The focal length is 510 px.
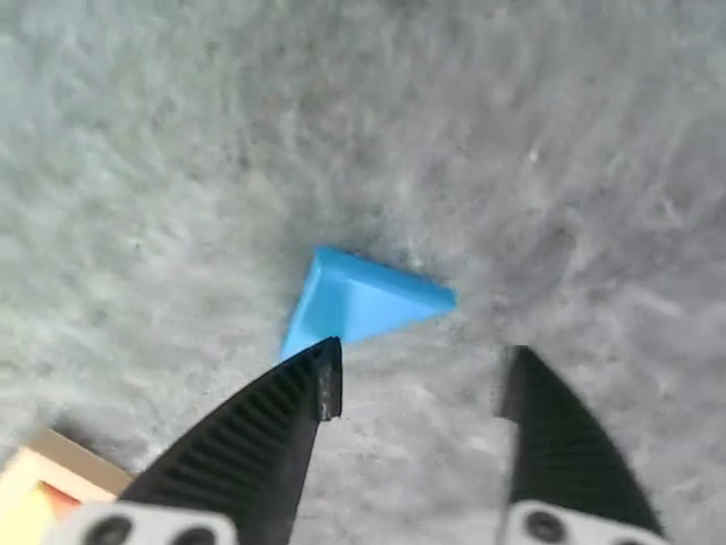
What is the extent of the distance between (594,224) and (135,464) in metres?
0.148

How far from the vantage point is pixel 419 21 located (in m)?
0.104

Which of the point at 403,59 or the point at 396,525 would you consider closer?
the point at 403,59

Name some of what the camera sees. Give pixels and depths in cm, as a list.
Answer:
- light blue triangle (356, 304): 12.5 cm

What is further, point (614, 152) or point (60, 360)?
point (60, 360)

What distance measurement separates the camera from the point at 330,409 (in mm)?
116

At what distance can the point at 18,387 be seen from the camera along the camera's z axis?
14.7cm

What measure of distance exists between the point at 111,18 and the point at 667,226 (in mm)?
130

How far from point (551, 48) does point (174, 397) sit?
131mm

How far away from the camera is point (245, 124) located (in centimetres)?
11.4

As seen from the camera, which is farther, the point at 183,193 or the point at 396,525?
the point at 396,525

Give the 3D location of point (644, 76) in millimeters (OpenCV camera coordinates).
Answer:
(56, -41, 106)

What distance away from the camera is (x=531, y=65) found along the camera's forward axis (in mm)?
106

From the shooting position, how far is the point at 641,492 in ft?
0.267

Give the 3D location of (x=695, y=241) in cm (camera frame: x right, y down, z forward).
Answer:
(7.6, -0.7, 12.1)

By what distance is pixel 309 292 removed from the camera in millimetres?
124

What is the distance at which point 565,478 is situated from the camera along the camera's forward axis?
84 millimetres

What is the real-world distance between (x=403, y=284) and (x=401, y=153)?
31 mm
